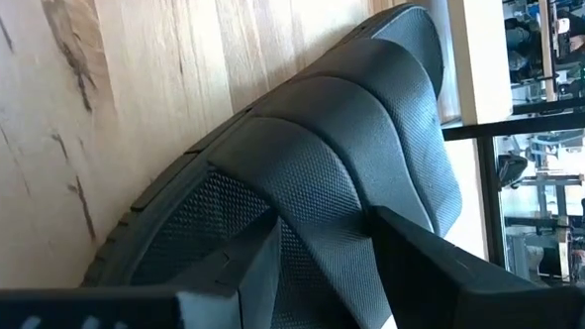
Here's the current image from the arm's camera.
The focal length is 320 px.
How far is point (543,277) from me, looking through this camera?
I'd estimate 282cm.

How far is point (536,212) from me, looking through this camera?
I'd estimate 320cm.

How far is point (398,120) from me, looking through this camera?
I'd estimate 13cm.

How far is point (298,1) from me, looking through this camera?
I'd estimate 16cm.

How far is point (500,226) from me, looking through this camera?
I'd estimate 44cm.

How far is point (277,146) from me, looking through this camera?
I'd estimate 11cm.

